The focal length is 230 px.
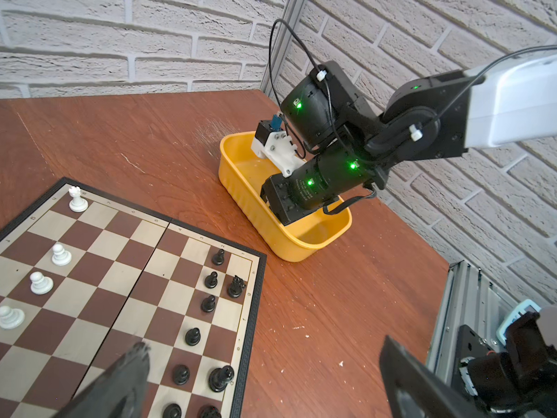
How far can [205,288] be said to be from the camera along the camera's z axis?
284 millimetres

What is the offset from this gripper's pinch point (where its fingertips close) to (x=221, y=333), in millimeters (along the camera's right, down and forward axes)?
(-60, 80, 170)

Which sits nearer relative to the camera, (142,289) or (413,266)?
(142,289)

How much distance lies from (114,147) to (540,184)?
808mm

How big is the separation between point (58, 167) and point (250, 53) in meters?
0.555

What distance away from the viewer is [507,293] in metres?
0.596

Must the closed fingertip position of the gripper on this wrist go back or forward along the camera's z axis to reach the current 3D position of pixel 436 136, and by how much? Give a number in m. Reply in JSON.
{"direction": "forward", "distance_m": 0.122}

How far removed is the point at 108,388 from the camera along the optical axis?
0.065 meters

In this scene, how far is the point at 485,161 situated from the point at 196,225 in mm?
616

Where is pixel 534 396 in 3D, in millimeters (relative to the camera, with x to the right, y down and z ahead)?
(330, 226, 313)

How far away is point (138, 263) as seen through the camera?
0.269m

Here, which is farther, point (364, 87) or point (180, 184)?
point (364, 87)

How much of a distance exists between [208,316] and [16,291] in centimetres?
18.2

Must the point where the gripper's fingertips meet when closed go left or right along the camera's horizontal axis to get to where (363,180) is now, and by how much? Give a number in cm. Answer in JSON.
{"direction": "right", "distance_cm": 10.2}

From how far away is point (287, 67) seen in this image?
2.451 ft

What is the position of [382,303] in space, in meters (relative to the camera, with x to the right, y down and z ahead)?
(0.182, 0.157, 0.419)

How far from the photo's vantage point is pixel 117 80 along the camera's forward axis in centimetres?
46.3

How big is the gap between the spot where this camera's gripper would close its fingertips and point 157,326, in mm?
201

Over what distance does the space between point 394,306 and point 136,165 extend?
19.76 inches

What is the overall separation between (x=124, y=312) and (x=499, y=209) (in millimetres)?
733

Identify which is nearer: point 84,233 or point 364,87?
point 84,233

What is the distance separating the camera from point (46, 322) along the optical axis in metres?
0.202

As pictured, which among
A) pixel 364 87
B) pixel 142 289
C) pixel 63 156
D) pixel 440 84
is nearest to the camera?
pixel 440 84

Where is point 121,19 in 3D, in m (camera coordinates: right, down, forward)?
(-0.279, -0.313, 0.411)

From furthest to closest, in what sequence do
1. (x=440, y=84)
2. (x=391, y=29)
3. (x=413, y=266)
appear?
1. (x=391, y=29)
2. (x=413, y=266)
3. (x=440, y=84)

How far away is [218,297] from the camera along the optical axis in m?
0.285

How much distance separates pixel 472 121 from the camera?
21.2 cm
